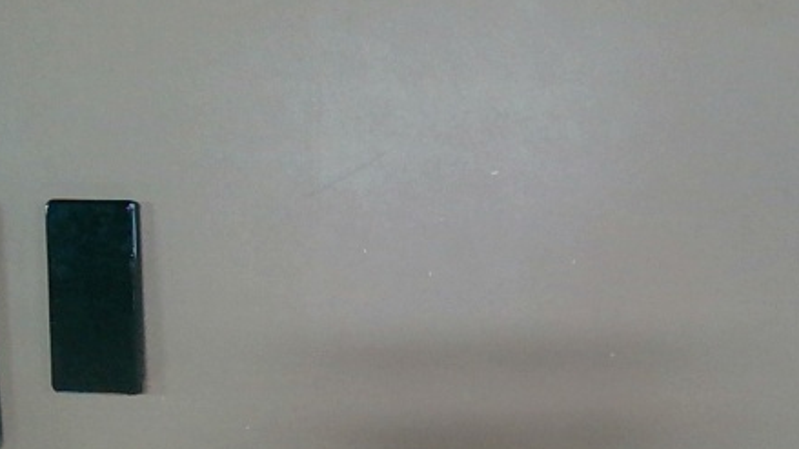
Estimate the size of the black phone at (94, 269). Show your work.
Real size ≈ 15.5 cm
Edge pixels: (92, 201), (99, 391)
Apparent size = sqrt((99 - 92)^2 + (391 - 201)^2) = 190 px
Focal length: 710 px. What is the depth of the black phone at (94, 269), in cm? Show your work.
Depth = focal length * real size / apparent size = 710 * 15.5 / 190 = 57.9 cm
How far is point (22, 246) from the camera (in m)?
0.562
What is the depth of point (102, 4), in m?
0.540
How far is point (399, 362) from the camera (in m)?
0.576
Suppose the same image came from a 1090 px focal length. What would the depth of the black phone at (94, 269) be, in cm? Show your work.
Depth = focal length * real size / apparent size = 1090 * 15.5 / 190 = 88.9 cm
